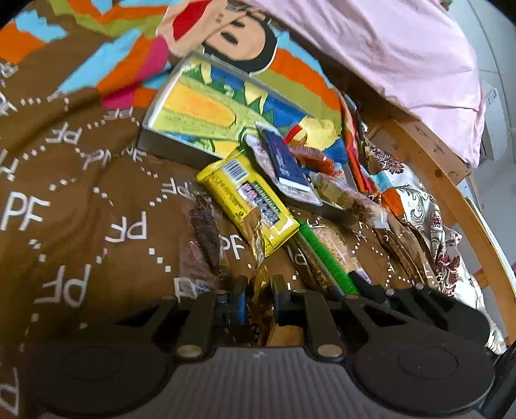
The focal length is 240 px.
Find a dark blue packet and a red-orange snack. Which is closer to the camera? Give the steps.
Dark blue packet: pixel (284, 158), depth ≈ 31.8 cm
Red-orange snack: pixel (313, 156), depth ≈ 38.2 cm
Depths: 31.8 < 38.2
Closer to the camera: dark blue packet
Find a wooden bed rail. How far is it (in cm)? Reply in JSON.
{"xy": [450, 183], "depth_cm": 48.7}
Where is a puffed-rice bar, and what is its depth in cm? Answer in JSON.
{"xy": [342, 251], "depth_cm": 28.9}
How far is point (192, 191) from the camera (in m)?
0.228
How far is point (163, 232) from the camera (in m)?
0.173
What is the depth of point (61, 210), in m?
0.113
